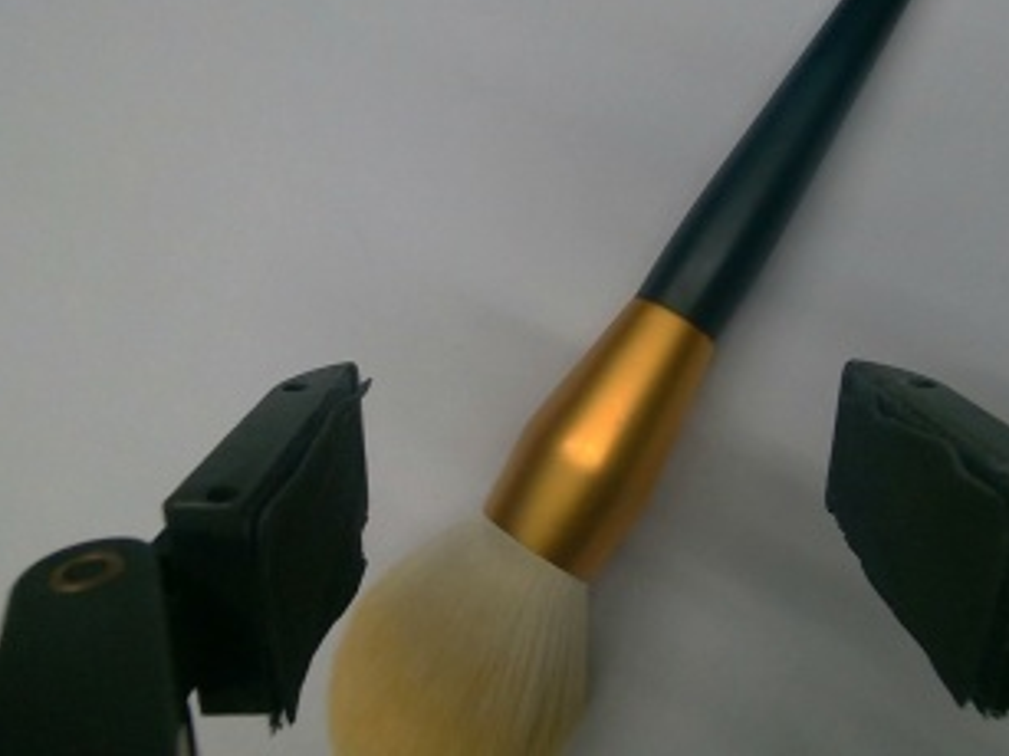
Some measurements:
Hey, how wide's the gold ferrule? Probably around 0.9in.
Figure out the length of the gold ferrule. I'd guess 1.9in.
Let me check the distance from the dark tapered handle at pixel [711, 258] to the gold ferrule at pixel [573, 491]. Roughly 1.9in.
